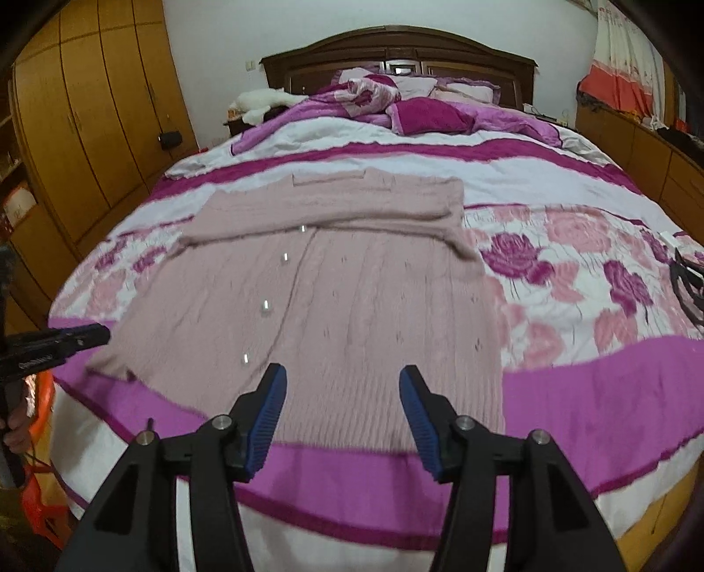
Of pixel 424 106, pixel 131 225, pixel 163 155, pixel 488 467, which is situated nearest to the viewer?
pixel 488 467

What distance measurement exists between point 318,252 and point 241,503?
26.4 centimetres

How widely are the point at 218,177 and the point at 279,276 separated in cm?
57.2

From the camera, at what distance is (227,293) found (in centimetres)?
28.7

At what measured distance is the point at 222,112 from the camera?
1.870 metres

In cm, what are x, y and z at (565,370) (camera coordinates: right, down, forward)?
(19.9, 6.2, 17.0)

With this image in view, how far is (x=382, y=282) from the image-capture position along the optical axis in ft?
0.886

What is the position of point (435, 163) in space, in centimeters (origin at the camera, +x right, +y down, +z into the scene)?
(19.5, -27.9, 47.4)

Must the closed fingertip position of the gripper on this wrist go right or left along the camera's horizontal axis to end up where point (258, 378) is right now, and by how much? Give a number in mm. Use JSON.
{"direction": "left", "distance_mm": 69}

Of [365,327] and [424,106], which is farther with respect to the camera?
[424,106]

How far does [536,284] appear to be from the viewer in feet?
0.774

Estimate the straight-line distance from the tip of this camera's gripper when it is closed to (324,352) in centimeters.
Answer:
9.4

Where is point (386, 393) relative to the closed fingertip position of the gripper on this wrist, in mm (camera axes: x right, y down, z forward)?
(33, 32, 58)

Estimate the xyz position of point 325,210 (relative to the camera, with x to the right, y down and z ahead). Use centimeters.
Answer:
(-2.0, -12.5, 36.2)

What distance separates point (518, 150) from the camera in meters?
0.464

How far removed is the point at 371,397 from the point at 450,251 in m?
0.194

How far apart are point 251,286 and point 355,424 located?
18.6cm

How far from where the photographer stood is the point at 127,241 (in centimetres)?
48.8

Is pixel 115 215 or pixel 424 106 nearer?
pixel 424 106

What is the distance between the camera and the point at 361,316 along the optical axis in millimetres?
243

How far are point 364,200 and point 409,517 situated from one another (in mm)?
367

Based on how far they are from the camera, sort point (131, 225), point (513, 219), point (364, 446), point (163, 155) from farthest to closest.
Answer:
point (163, 155) → point (131, 225) → point (513, 219) → point (364, 446)

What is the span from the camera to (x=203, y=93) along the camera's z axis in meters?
1.693

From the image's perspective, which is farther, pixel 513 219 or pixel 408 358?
pixel 513 219

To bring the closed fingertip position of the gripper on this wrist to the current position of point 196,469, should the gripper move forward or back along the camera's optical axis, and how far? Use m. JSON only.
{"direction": "back", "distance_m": 0.077}

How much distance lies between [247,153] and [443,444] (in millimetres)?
920

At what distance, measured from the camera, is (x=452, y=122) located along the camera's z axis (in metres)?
0.639
